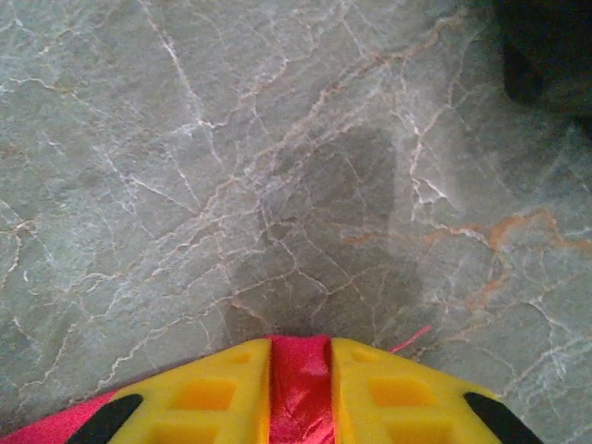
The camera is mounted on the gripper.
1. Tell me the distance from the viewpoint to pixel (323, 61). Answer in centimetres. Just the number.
8.7
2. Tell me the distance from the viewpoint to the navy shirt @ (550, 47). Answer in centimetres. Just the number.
6.6
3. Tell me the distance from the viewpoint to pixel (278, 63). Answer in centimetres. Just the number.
8.8
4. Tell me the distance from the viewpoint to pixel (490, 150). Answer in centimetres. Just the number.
8.6
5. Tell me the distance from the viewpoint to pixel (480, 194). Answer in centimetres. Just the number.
8.7
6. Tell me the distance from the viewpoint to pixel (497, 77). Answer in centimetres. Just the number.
8.4
